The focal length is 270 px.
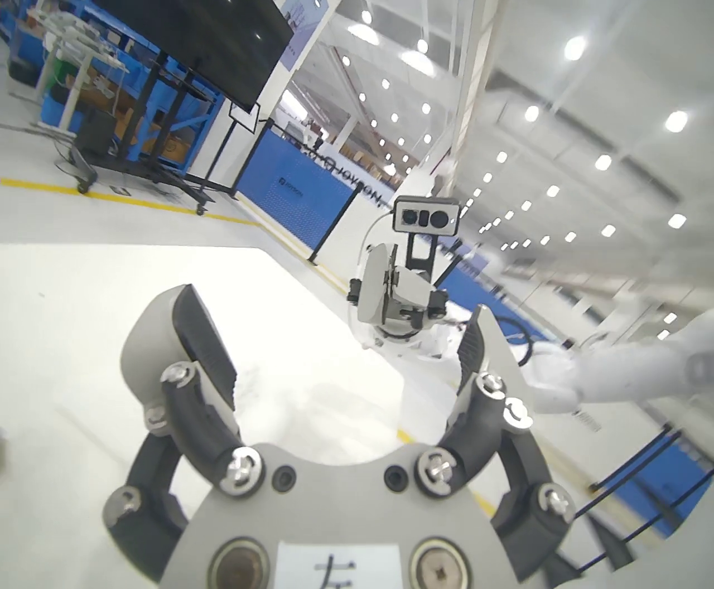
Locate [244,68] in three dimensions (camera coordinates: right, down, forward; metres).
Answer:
(-0.812, -1.793, 2.006)

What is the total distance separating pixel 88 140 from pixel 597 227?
7211 mm

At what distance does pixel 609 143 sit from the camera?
10.117ft

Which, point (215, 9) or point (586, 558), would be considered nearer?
point (215, 9)

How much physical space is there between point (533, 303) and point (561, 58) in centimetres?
477.9

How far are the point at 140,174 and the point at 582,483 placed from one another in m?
5.899

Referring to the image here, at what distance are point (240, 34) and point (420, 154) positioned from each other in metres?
5.335

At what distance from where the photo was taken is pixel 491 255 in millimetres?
6742

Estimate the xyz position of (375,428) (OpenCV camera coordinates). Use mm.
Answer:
(56, 259, 511)

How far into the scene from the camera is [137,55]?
195.1cm

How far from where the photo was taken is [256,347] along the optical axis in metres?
0.463

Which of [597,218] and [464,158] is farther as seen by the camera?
[464,158]

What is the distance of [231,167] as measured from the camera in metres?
3.289

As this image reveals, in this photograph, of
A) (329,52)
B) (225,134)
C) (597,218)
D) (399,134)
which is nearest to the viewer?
(225,134)

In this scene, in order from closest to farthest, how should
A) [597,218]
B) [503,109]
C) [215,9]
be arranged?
1. [215,9]
2. [503,109]
3. [597,218]

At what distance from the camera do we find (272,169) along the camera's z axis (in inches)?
132.35

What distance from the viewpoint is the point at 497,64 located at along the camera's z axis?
3.262 meters

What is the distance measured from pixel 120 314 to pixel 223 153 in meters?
3.372

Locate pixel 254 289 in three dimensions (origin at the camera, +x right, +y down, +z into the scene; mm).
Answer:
(-213, -11, 613)

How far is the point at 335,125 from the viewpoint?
21.149 feet

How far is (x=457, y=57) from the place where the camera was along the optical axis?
11.192 feet

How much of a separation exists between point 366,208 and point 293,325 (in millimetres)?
2761

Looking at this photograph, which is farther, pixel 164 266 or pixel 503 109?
pixel 503 109
